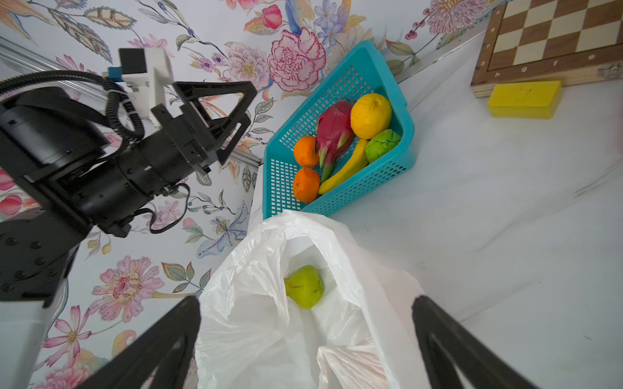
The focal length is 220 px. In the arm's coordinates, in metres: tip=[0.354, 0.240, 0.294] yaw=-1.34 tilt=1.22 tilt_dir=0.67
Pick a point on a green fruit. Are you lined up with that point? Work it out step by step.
Green fruit: at (303, 284)
Spot straight below the gripper: (481, 317)
Offset right in the image: about -0.252 m
Offset up in the image: about 0.058 m
Image right, in the arm's axes = (cos(yaw), sin(yaw)) = (cos(-1.34), sin(-1.34)) = (0.229, -0.973)
Image up, in the arm's axes = (-sin(yaw), cos(yaw)) = (0.973, 0.229)
Move = offset right * image right + offset up * image up = -0.252 * (0.229, -0.973) + 0.058 * (0.973, 0.229) = (-0.001, 0.258) m
Target = tip + move = (0.354, 0.240) + (-0.001, 0.258) = (0.353, 0.498) m
Length of the move = sqrt((-0.001)^2 + 0.258^2) = 0.258 m
Lined up (within 0.02 m)? 0.258 >= 0.02, so no
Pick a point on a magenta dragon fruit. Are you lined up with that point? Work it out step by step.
Magenta dragon fruit: at (334, 133)
Spot straight below the gripper: (481, 317)
Offset right in the image: about -0.126 m
Offset up in the image: about 0.317 m
Image right, in the arm's axes = (cos(yaw), sin(yaw)) = (cos(-1.34), sin(-1.34)) = (0.229, -0.973)
Image up, in the arm's axes = (-sin(yaw), cos(yaw)) = (0.973, 0.229)
Move = offset right * image right + offset up * image up = -0.126 * (0.229, -0.973) + 0.317 * (0.973, 0.229) = (0.280, 0.195) m
Target = tip + move = (0.354, 0.240) + (0.280, 0.195) = (0.634, 0.435) m
Length of the move = sqrt(0.280^2 + 0.195^2) = 0.341 m
Lined up (within 0.02 m)? 0.341 >= 0.02, so no
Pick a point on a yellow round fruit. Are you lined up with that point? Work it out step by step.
Yellow round fruit: at (371, 112)
Spot straight below the gripper: (481, 317)
Offset right in the image: about -0.039 m
Offset up in the image: about 0.300 m
Image right, in the arm's axes = (cos(yaw), sin(yaw)) = (cos(-1.34), sin(-1.34)) = (0.229, -0.973)
Image up, in the arm's axes = (-sin(yaw), cos(yaw)) = (0.973, 0.229)
Move = offset right * image right + offset up * image up = -0.039 * (0.229, -0.973) + 0.300 * (0.973, 0.229) = (0.283, 0.107) m
Target = tip + move = (0.354, 0.240) + (0.283, 0.107) = (0.637, 0.347) m
Length of the move = sqrt(0.283^2 + 0.107^2) = 0.303 m
Lined up (within 0.02 m)? 0.303 >= 0.02, so no
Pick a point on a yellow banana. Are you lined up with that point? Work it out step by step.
Yellow banana: at (358, 161)
Spot straight below the gripper: (481, 317)
Offset right in the image: about -0.105 m
Offset up in the image: about 0.256 m
Image right, in the arm's axes = (cos(yaw), sin(yaw)) = (cos(-1.34), sin(-1.34)) = (0.229, -0.973)
Image up, in the arm's axes = (-sin(yaw), cos(yaw)) = (0.973, 0.229)
Move = offset right * image right + offset up * image up = -0.105 * (0.229, -0.973) + 0.256 * (0.973, 0.229) = (0.225, 0.161) m
Target = tip + move = (0.354, 0.240) + (0.225, 0.161) = (0.579, 0.401) m
Length of the move = sqrt(0.225^2 + 0.161^2) = 0.277 m
Lined up (within 0.02 m)? 0.277 >= 0.02, so no
